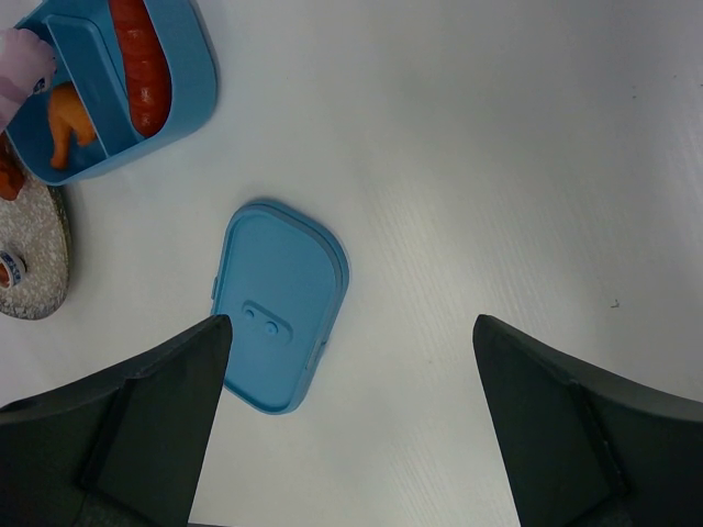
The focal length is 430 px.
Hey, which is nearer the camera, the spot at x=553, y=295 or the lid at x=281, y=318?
The spot at x=553, y=295 is in front.
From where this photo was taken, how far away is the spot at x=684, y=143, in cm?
Roughly 19.0 centimeters.
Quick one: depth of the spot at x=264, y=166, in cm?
It's roughly 29.1 centimeters from the lens.
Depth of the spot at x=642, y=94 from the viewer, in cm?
I'd estimate 19.1 centimeters.
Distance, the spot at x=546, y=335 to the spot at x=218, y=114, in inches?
Estimated: 10.0 inches.
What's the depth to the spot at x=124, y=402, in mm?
82 millimeters.
